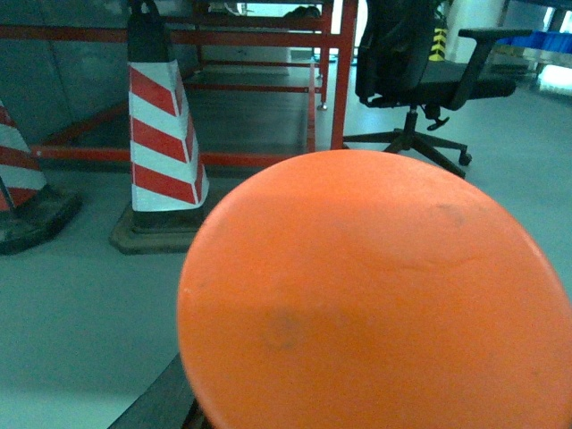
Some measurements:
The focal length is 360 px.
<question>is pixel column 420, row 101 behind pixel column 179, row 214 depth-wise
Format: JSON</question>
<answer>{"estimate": true}</answer>
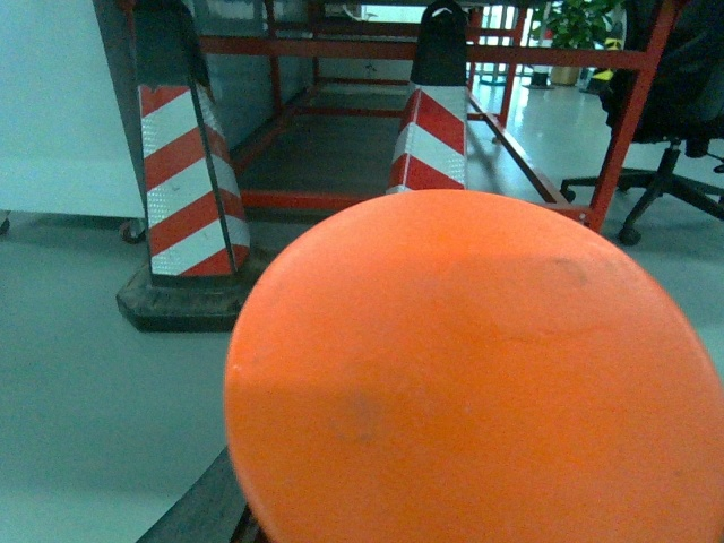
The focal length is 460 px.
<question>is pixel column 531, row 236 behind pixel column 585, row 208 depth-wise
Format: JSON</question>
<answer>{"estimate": false}</answer>
